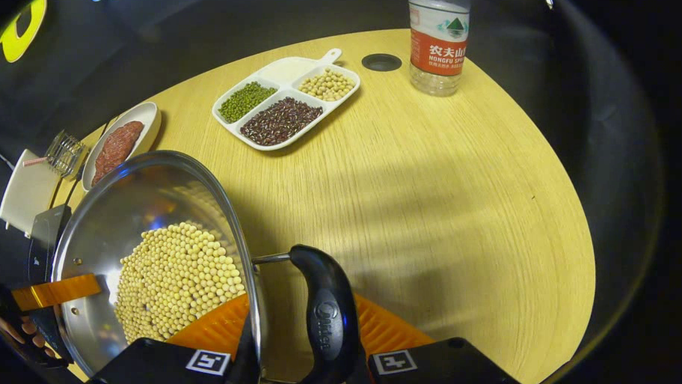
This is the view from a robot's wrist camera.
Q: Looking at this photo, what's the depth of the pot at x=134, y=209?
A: Maybe 0.170 m.
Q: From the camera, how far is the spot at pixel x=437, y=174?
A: Roughly 0.192 m.
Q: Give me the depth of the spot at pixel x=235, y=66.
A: Somewhere near 0.363 m.
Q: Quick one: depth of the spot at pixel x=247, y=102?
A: Somewhere near 0.265 m.
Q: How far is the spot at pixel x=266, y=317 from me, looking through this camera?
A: The depth is 0.090 m.
